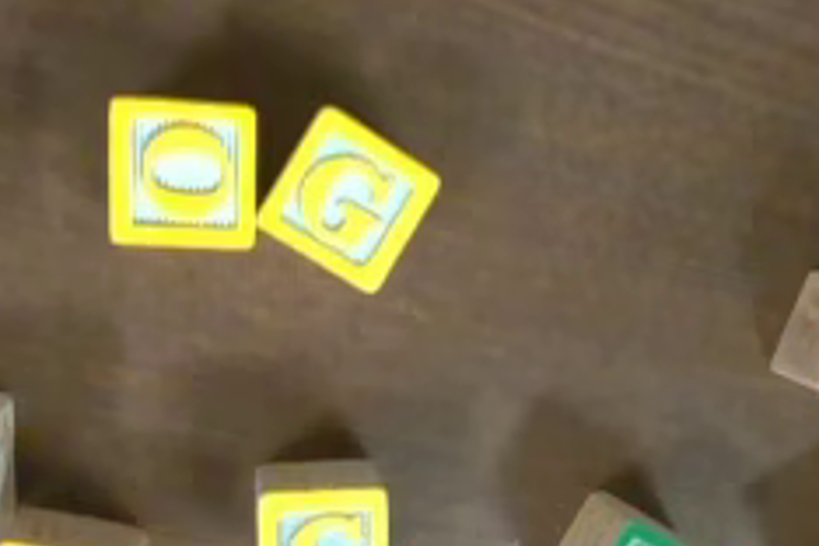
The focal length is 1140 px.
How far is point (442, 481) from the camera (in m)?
0.30
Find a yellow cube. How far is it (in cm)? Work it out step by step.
Pixel: (355, 194)
Opposite edges: (288, 162), (411, 237)
Apparent size = sqrt((411 - 288)**2 + (237 - 162)**2) = 144 px
Physical size ~ 3.1 cm
Depth = focal length * physical size / apparent size = 1140 * 3.1 / 144 = 24.5 cm
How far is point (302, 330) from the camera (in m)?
0.29
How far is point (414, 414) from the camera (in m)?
0.30
